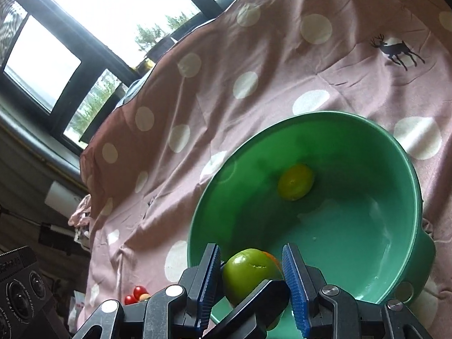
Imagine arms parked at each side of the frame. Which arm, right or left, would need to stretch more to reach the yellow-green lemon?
left
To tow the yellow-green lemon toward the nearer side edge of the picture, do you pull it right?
yes
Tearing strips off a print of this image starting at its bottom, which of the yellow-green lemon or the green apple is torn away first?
the green apple
